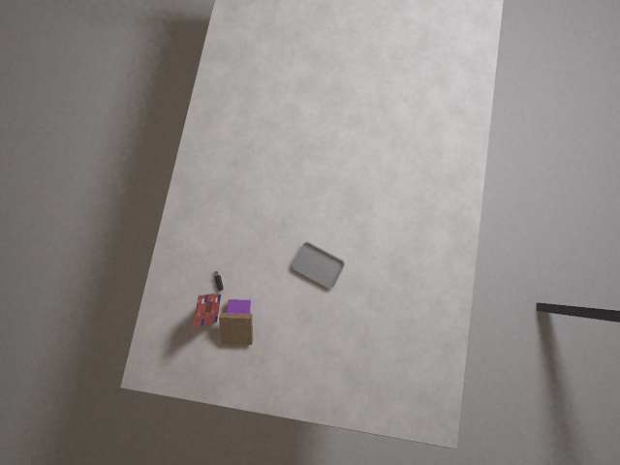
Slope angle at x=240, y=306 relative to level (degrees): 0
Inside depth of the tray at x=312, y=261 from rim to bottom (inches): 0.3
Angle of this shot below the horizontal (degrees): 82
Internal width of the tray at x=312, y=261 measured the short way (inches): 2.8
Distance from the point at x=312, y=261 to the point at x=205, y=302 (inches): 10.6
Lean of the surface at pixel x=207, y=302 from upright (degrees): 11
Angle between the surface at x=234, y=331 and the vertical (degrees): 59
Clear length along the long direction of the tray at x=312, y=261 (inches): 4.3
